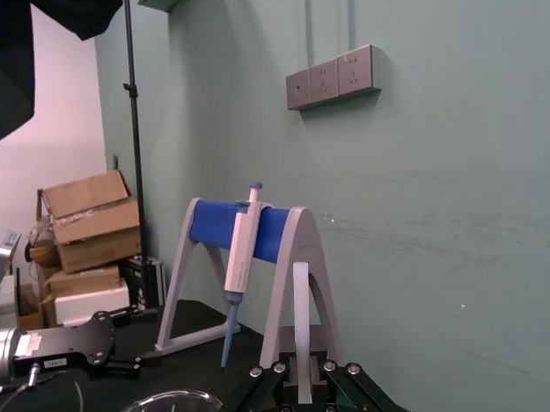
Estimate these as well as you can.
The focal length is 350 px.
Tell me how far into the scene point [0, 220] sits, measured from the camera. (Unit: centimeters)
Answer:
209 centimeters
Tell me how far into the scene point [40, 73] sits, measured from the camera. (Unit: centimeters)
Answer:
217 centimeters
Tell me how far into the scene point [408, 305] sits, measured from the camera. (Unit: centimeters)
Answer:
72 centimeters
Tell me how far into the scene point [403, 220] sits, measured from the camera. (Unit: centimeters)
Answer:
71 centimeters
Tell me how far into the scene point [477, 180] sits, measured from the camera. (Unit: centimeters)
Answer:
60 centimeters
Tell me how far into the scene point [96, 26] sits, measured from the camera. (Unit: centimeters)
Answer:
111 centimeters
